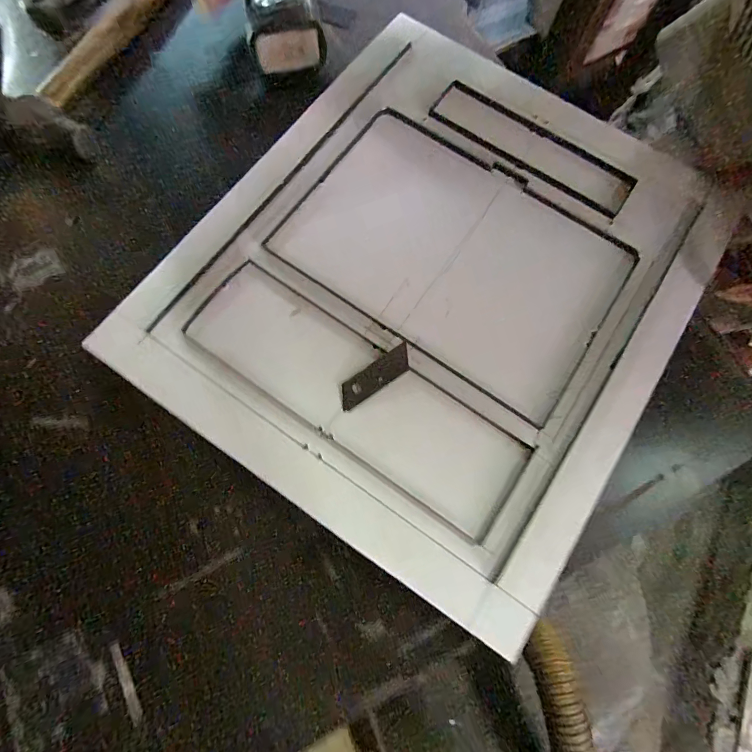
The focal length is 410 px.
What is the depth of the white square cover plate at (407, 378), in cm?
28.2
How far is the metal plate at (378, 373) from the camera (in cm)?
25.8
